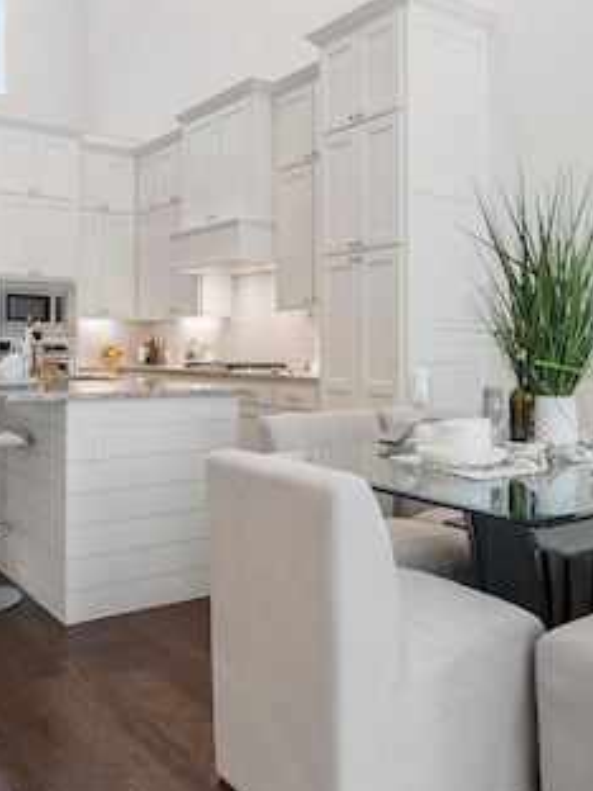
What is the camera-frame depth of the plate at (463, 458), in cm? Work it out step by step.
Edge pixels: (419, 457), (508, 455)
Physical span parallel to the image plane ≈ 23.5 cm
Span in the image = √((508 − 419)² + (457 − 455)²) = 89 px
Focal length ≈ 780 px
Distance = focal length × physical span / span in the image = 780 × 23.5 / 89 = 206.0 cm
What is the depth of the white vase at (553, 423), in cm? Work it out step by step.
Edge pixels: (556, 395), (556, 446)
Physical span parallel to the image plane ≈ 15.6 cm
Span in the image = 446 − 395 = 51 px
Distance = focal length × physical span / span in the image = 780 × 15.6 / 51 = 238.6 cm
